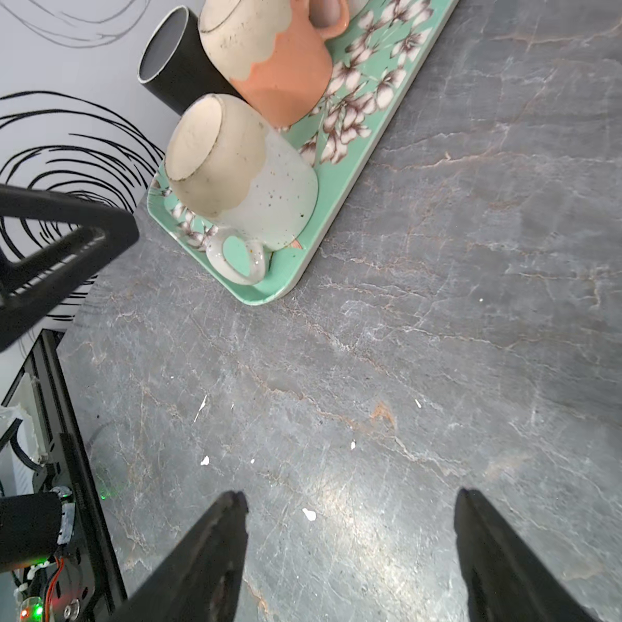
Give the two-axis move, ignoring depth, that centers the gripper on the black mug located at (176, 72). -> Go 15.4 cm to the left and 12.5 cm up.
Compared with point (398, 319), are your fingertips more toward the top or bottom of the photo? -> The fingertips are nearer the bottom of the photo than point (398, 319).
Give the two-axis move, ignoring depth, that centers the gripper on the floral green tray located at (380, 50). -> Go 3.1 cm to the right and 14.1 cm up.
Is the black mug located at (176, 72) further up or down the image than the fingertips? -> In the image, the black mug located at (176, 72) appears further up.
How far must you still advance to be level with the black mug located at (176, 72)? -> Close to 31.2 cm.
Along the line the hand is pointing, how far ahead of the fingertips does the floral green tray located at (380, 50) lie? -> Approx. 31.4 cm.
